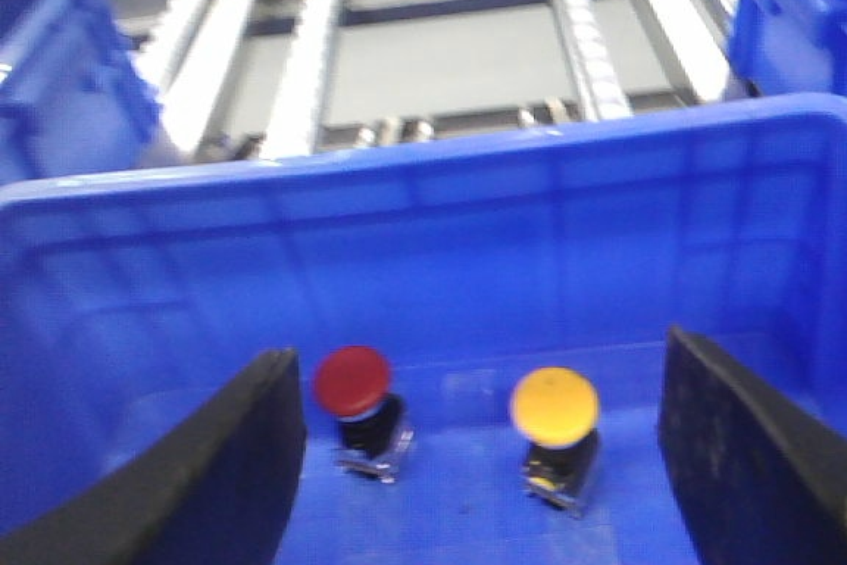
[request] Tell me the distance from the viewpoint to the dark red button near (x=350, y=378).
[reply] 35.6 centimetres or so.
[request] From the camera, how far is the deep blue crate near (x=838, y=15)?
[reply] Roughly 44.7 centimetres from the viewpoint.
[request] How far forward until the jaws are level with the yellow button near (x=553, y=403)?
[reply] About 18.0 centimetres along the axis.
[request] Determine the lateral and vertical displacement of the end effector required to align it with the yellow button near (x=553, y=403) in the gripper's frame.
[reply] Go 3.6 centimetres right and 13.4 centimetres down.
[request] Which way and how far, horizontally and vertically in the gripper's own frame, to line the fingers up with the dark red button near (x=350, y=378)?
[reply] You'd move 6.1 centimetres left and 13.8 centimetres down.
